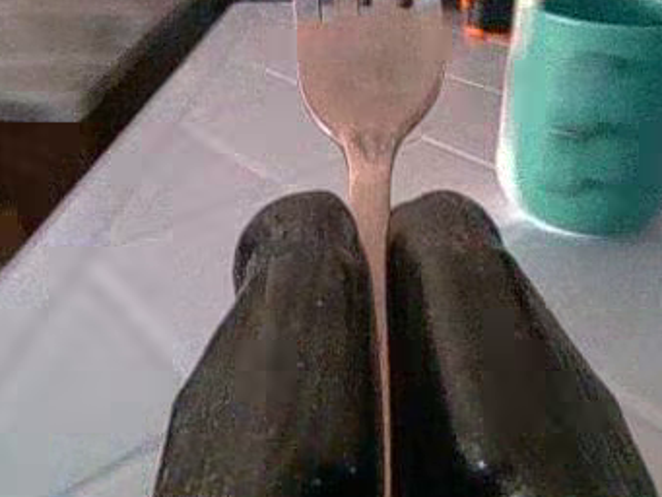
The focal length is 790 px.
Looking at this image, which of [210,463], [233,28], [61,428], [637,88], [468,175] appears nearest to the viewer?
[210,463]

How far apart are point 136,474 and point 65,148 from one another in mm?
352

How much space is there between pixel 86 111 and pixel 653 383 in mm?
384

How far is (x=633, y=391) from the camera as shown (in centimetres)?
25.2

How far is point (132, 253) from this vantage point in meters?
0.318

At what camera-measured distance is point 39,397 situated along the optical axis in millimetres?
237

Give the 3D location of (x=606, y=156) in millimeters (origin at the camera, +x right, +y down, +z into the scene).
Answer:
(108, -37, 313)

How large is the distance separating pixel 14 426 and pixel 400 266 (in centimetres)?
17.7

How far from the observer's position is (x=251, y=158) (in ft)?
1.351

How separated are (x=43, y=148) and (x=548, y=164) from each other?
34.1cm

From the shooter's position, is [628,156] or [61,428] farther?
[628,156]

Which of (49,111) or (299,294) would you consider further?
(49,111)

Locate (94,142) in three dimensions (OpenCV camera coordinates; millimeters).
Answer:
(-160, -71, 522)

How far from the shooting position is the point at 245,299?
7.7cm

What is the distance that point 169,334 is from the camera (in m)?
0.268

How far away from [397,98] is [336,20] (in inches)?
0.61

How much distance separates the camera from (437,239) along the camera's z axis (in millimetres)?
85

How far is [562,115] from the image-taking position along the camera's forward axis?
0.311 metres

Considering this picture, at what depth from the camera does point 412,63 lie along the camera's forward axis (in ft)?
0.388

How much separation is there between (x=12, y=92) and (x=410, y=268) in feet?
1.562

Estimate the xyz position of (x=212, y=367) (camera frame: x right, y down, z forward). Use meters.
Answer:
(-0.010, 0.010, 0.069)

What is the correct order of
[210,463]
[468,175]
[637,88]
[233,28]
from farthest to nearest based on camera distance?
1. [233,28]
2. [468,175]
3. [637,88]
4. [210,463]

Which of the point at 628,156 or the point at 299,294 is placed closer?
the point at 299,294
